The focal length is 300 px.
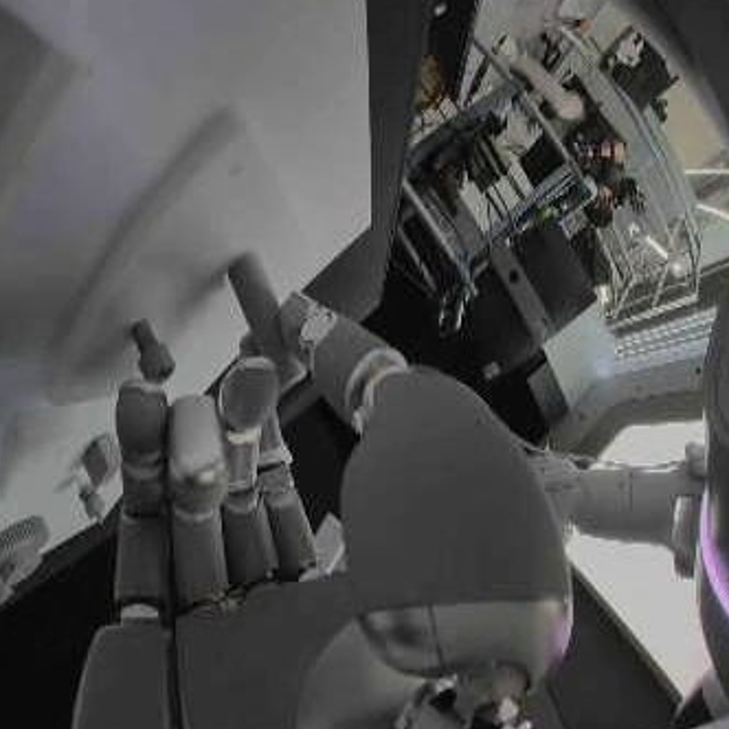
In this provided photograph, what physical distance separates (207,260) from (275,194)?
3.5cm

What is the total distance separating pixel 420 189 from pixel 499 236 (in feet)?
1.024

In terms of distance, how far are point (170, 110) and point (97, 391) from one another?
10.3cm

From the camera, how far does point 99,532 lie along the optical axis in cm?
26.4

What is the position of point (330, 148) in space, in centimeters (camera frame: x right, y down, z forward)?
(-1.3, -7.5, 11.5)

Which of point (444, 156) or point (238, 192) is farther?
point (444, 156)

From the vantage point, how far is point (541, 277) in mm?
981

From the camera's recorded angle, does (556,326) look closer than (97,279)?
No

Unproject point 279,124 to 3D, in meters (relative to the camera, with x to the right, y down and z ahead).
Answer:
(-0.026, -0.065, 0.085)

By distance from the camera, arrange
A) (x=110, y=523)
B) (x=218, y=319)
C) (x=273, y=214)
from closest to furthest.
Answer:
(x=273, y=214) < (x=218, y=319) < (x=110, y=523)

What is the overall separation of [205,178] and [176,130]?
0.018 meters

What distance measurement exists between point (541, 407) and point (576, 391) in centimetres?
43.7

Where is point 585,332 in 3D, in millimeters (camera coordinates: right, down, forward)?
(2353, -323, 2692)

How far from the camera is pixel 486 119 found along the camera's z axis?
0.916 m

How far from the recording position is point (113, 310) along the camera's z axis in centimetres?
7.7

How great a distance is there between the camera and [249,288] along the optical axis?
4.56 inches

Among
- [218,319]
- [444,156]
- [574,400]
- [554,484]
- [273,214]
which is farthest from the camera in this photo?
[574,400]

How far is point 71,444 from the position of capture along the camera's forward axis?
0.102 metres

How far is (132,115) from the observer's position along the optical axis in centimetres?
4.5

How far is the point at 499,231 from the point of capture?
97.6 centimetres

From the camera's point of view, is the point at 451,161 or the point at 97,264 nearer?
the point at 97,264

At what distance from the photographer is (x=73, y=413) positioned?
9.2 cm

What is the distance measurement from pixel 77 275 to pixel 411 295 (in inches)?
126.13
